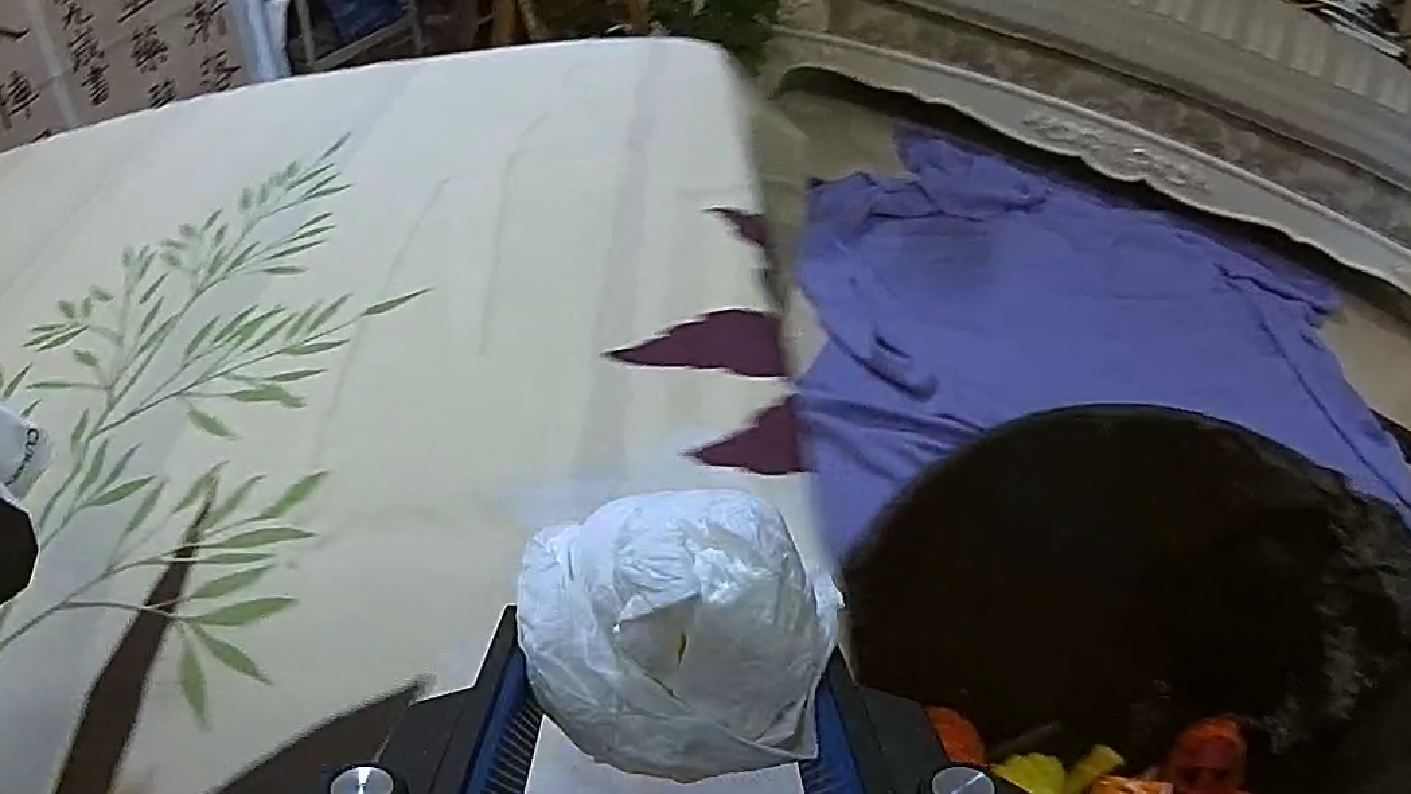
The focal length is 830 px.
For grasp planning: is the width of the balled-up white plastic bag at <679, 637> less than 0.02 m?
Answer: no
To reach the balled-up white plastic bag at <679, 637>, which is stationary, would the black bin at <1204, 583> move closer to the camera or farther from the camera?
Answer: closer
Given that the purple cloth at <1043, 287> won't move, must the balled-up white plastic bag at <679, 637> go left or right to reach it?
Answer: right
